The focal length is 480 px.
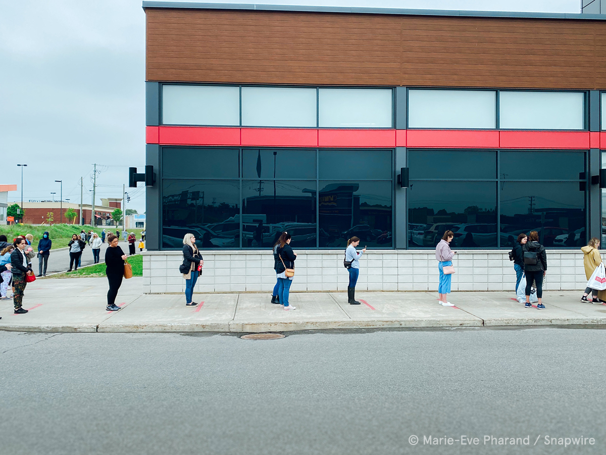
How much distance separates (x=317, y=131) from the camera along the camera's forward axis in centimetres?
1262

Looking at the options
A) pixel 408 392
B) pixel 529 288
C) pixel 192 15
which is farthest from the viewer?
pixel 192 15

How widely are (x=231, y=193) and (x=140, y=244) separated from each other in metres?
19.7

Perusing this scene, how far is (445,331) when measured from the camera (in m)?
8.44

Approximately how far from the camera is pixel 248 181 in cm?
1254

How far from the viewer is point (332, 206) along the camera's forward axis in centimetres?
1272

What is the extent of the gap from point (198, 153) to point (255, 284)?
12.2 feet

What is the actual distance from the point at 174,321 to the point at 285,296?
2319mm

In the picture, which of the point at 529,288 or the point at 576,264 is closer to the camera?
the point at 529,288

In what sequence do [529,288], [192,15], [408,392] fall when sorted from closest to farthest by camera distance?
[408,392] < [529,288] < [192,15]

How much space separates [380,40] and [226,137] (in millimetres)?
4865

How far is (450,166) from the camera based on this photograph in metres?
12.9

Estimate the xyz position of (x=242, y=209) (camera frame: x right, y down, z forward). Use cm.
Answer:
(-160, -48, 1253)

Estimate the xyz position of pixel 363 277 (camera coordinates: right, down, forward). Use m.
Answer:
(1.59, 1.31, 12.59)

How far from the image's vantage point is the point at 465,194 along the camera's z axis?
1295cm

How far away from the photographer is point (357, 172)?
42.0 ft

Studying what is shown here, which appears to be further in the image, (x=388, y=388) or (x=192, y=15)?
(x=192, y=15)

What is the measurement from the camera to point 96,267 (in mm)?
20875

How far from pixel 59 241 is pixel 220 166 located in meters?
40.5

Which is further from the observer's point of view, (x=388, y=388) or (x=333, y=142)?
(x=333, y=142)

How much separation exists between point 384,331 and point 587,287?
5.62 m

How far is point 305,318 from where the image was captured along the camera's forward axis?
9094 mm

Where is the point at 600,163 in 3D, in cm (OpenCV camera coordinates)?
(824, -178, 1320)
